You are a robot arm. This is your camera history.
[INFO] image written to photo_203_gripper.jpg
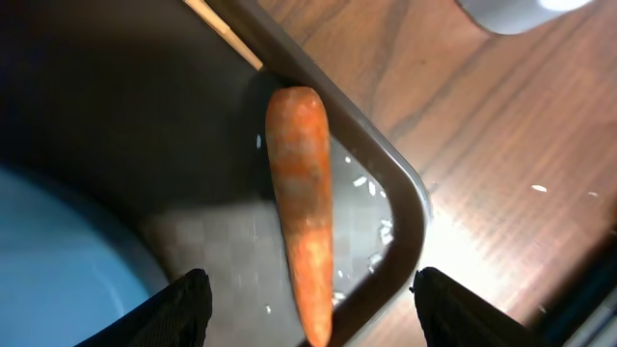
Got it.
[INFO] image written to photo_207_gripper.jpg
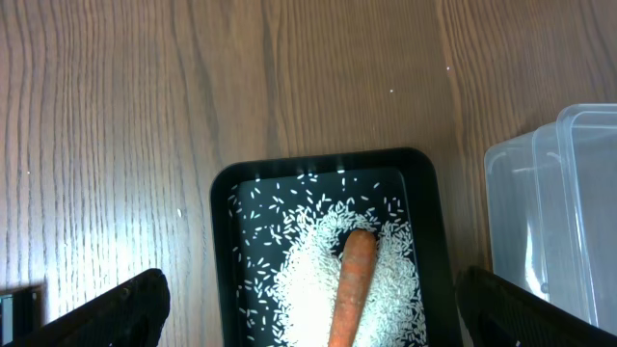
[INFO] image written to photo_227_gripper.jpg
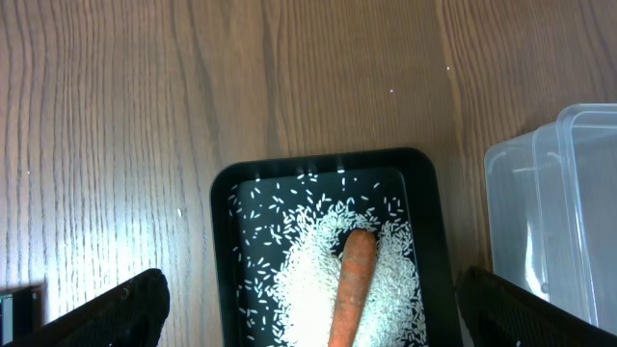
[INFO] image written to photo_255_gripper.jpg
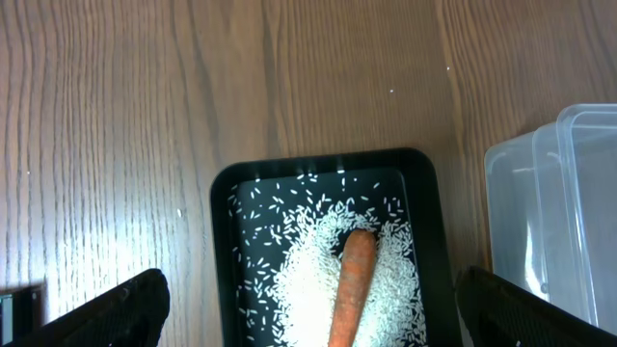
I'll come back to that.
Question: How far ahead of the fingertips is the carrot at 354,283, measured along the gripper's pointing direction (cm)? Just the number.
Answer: 12.1

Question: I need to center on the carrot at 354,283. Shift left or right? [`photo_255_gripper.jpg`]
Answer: right

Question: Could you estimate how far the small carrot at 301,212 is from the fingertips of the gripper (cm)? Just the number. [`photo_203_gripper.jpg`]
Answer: 4.1

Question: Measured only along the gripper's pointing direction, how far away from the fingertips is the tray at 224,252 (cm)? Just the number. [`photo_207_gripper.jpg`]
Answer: 12.9

